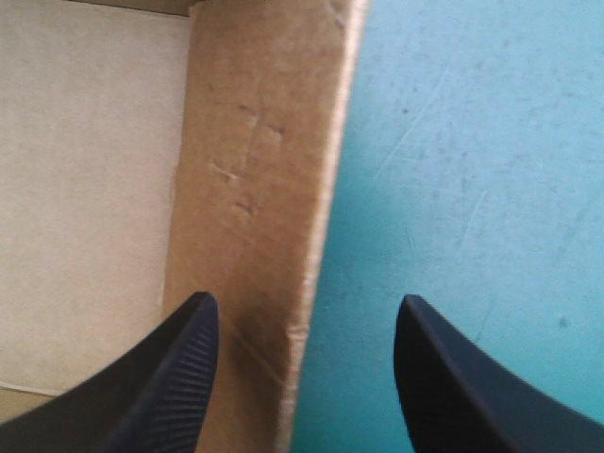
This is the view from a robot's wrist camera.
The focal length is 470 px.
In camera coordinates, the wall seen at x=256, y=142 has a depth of 12.4cm.
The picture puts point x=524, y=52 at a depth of 19.2cm.
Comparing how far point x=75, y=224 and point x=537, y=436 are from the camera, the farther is point x=75, y=224.
